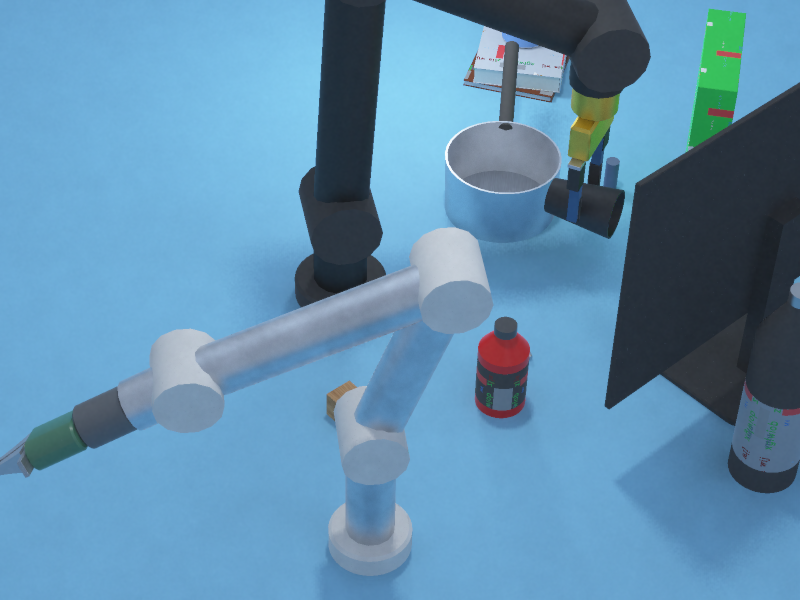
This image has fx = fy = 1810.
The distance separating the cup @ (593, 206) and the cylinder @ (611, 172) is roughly 0.22 metres.
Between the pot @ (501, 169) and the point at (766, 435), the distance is 0.70 metres.
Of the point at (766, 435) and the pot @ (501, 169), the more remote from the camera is the pot @ (501, 169).
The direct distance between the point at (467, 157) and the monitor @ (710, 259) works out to 0.59 metres.
